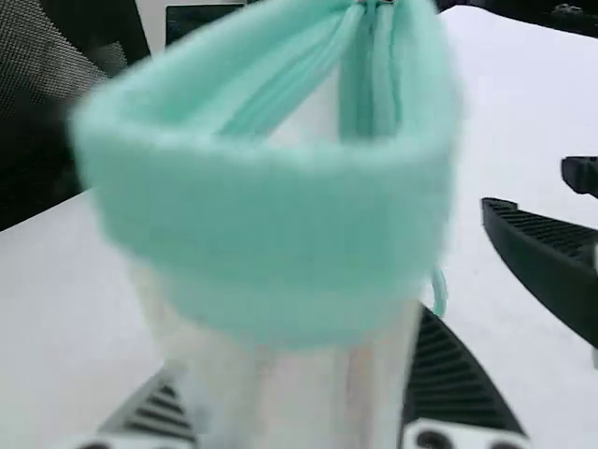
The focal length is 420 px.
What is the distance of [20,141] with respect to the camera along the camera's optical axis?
20.66 inches

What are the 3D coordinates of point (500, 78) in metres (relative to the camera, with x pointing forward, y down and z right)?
(0.492, -0.173, 0.234)

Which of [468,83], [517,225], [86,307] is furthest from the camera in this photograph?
[468,83]

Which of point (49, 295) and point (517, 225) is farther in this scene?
point (49, 295)

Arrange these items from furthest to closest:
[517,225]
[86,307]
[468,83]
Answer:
[468,83] > [86,307] > [517,225]

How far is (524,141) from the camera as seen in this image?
0.40 meters

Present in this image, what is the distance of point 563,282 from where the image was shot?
112 millimetres

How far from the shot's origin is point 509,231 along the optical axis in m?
0.13

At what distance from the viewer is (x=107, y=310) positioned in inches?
11.71

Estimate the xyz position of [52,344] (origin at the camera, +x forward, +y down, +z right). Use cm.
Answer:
(28.6, 7.9, -16.6)

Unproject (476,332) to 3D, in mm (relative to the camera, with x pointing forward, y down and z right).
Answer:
(261, 65, 110)

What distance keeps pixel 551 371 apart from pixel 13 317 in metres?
0.36

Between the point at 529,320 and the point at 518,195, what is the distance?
0.13m

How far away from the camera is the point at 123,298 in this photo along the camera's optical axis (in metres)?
0.30

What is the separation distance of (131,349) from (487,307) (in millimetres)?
231

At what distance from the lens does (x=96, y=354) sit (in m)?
0.28

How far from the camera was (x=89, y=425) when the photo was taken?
0.800 feet

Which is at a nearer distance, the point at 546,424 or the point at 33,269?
the point at 546,424

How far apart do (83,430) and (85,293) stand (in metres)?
0.10

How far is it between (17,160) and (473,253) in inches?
21.25

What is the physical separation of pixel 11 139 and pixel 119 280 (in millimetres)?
333

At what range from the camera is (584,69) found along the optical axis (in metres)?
0.48
